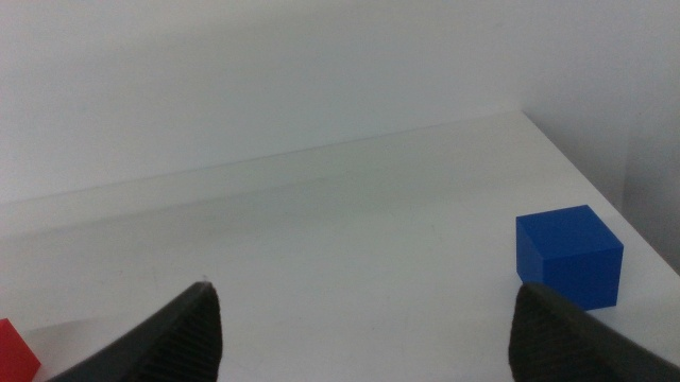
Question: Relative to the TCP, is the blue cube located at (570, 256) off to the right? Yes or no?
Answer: yes

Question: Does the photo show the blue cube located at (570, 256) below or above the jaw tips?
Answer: above

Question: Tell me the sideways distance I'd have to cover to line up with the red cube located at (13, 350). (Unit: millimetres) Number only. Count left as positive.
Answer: +244

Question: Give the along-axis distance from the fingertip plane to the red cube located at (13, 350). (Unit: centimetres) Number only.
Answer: 18.4

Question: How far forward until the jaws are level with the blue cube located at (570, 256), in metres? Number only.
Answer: 0.157

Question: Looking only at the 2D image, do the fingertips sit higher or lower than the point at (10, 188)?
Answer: lower

